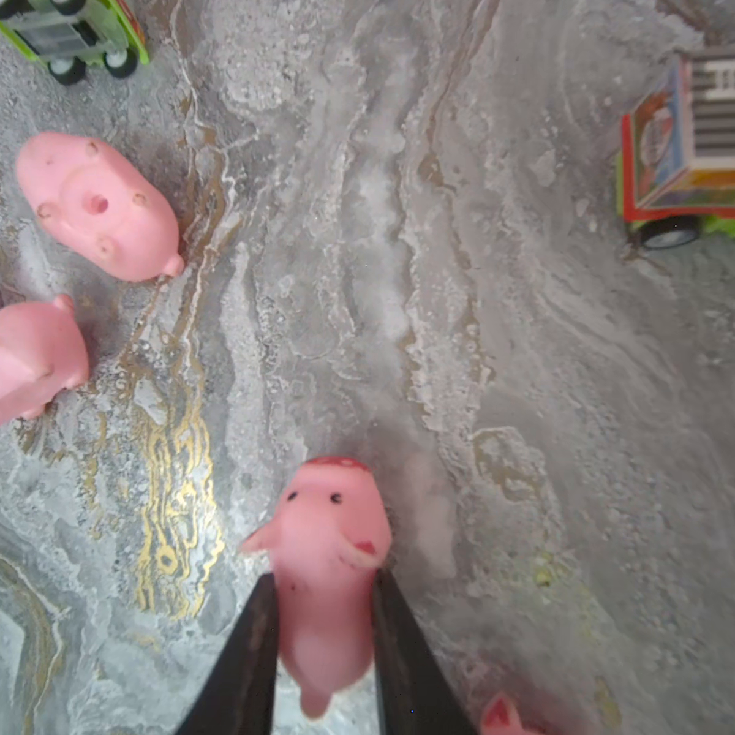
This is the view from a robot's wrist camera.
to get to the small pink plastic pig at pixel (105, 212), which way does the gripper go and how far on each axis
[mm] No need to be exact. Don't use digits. left sixty-four millimetres, up seventy millimetres, forward sixty-two millimetres
